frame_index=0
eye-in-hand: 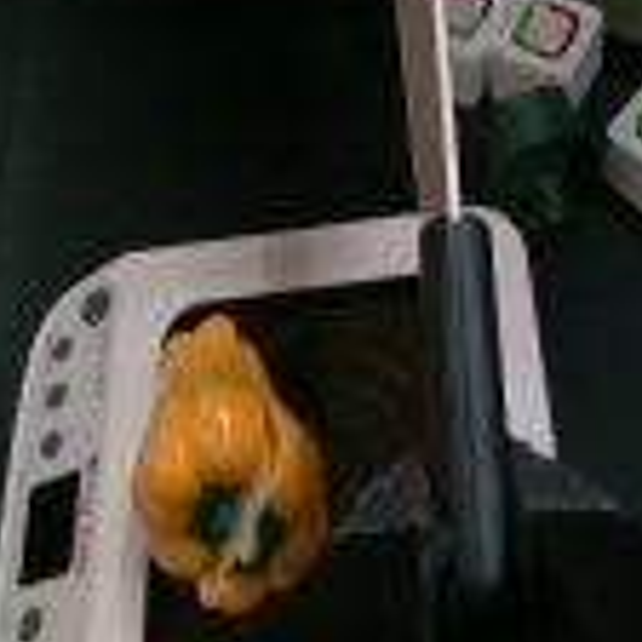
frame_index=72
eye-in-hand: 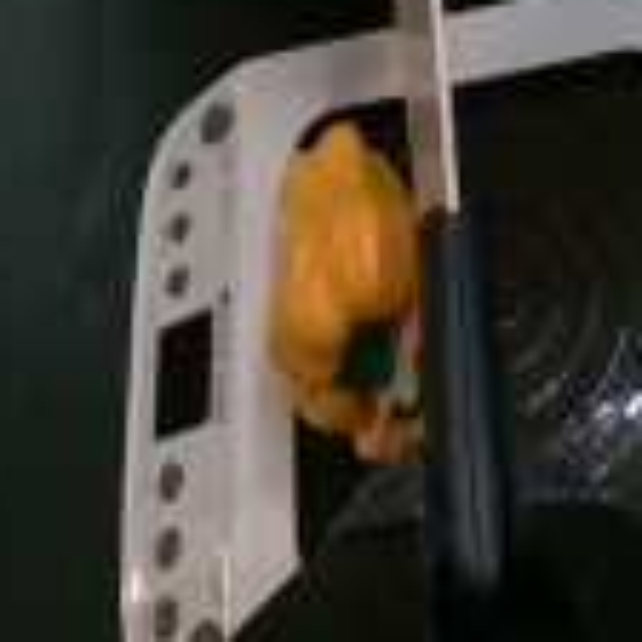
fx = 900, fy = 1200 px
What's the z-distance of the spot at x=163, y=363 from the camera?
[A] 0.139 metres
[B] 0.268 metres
[B] 0.268 metres
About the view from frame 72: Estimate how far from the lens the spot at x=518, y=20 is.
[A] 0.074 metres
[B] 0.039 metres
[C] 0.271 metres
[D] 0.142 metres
[C] 0.271 metres
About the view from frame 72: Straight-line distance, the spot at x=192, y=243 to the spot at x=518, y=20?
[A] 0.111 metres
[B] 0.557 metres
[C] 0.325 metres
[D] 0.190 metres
[A] 0.111 metres
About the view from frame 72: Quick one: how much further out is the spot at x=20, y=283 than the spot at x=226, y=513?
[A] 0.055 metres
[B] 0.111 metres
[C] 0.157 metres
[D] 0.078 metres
[D] 0.078 metres
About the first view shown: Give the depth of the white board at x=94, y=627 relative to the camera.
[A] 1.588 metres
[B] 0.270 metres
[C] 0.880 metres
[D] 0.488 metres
[B] 0.270 metres
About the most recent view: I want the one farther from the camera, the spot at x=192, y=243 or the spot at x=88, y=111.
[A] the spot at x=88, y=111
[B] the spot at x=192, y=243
[A] the spot at x=88, y=111
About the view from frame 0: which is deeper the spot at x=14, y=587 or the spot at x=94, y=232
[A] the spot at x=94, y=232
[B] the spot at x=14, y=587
[A] the spot at x=94, y=232
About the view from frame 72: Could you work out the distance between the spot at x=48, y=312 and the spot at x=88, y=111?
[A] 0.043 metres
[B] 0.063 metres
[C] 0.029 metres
[B] 0.063 metres
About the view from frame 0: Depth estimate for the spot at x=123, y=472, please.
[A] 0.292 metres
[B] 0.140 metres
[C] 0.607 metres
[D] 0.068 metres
[A] 0.292 metres
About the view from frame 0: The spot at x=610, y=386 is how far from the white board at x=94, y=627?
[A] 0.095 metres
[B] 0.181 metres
[B] 0.181 metres
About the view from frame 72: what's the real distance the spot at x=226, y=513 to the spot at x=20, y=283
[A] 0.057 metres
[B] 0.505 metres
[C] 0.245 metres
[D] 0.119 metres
[D] 0.119 metres
